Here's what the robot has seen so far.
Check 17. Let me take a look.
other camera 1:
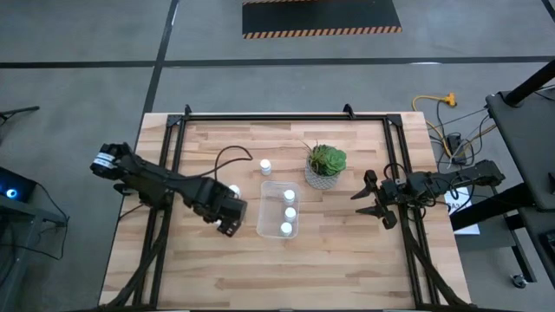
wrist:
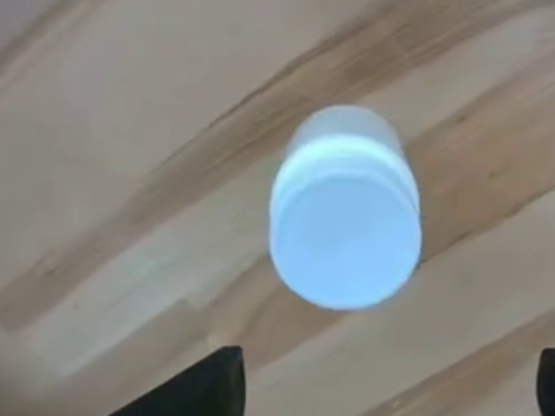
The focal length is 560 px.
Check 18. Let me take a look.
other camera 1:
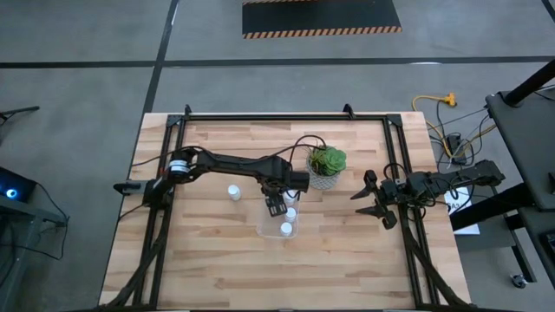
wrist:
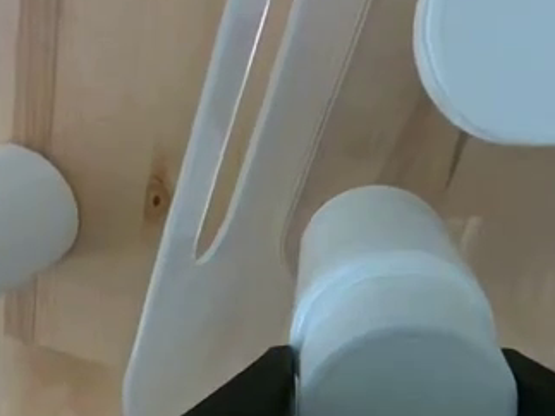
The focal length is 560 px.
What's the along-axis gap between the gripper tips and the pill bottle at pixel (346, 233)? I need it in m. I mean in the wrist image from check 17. Roughly 0.029 m
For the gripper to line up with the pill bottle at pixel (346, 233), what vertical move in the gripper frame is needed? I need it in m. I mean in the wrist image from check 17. Up: 0.020 m
